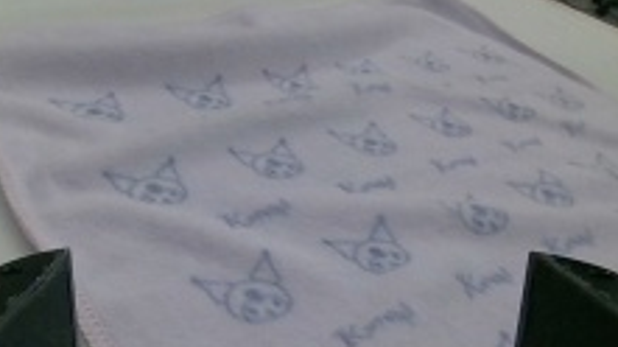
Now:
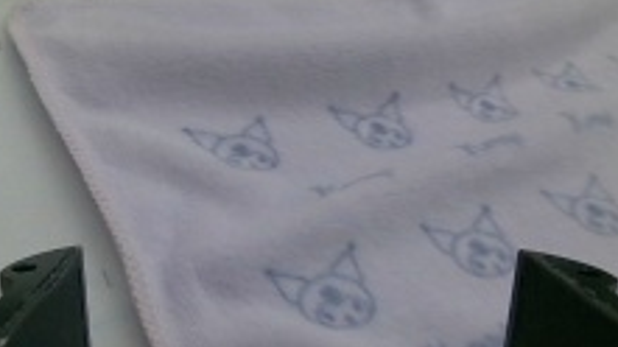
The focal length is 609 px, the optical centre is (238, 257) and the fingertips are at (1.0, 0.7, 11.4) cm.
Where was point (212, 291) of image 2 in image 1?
[63, 185]
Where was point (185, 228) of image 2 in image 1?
[46, 152]
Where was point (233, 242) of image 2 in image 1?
[81, 157]
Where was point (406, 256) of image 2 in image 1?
[215, 166]
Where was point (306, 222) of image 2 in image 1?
[137, 146]
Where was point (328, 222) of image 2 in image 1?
[155, 146]
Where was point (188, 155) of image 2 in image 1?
[52, 113]
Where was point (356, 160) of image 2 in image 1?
[184, 115]
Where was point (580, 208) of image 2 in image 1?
[358, 141]
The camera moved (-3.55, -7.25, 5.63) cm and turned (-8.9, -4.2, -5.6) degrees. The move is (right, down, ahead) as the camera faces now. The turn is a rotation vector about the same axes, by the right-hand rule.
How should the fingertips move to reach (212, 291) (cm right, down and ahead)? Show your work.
Match in image 1: (63, 185)
Lens distortion: small
With the camera's turn undone = (63, 185) rotated by (8.9, 4.2, 5.6) degrees = (118, 74)
Disparity in y = 74 - 291 = -217 px
Pixels from centre = 74 - 257 = -183 px
Depth = (focal length * move down - pixels from centre * move ahead) / disparity = (609 * (-7.25) - (-183) * 5.63) / (-217) = (-4415.25 - (-1030.29)) / (-217) = -3384.96 / (-217) = 15.6 cm
Right of the camera = (x - centre x) * depth / focal length = (212 - 238) * 15.6 / 609 = -0.7 cm
Down from the camera = (y - centre y) * depth / focal length = (291 - 257) * 15.6 / 609 = 0.9 cm
From the fingertips = (right, down, depth) - fingertips = (-0.7, 0.9, 15.6) - (1.0, 0.7, 11.4) = (-1.7, 0.2, 4.2) cm
Would closing now pinch that exact spot? no
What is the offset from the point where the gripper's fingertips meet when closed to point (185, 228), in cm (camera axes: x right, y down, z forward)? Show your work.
Match in image 1: (46, 152)
Lens distortion: small
With the camera's turn undone = (46, 152) rotated by (8.9, 4.2, 5.6) degrees = (103, 38)
Disparity in y = 38 - 228 = -190 px
Pixels from centre = 38 - 257 = -219 px
Depth = (focal length * move down - pixels from centre * move ahead) / disparity = (609 * (-7.25) - (-219) * 5.63) / (-190) = (-4415.25 - (-1232.97)) / (-190) = -3182.28 / (-190) = 16.7 cm
Right of the camera = (x - centre x) * depth / focal length = (185 - 238) * 16.7 / 609 = -1.5 cm
Down from the camera = (y - centre y) * depth / focal length = (228 - 257) * 16.7 / 609 = -0.8 cm
From the fingertips = (right, down, depth) - fingertips = (-1.5, -0.8, 16.7) - (1.0, 0.7, 11.4) = (-2.5, -1.5, 5.3) cm
Would closing now pinch that exact spot? no
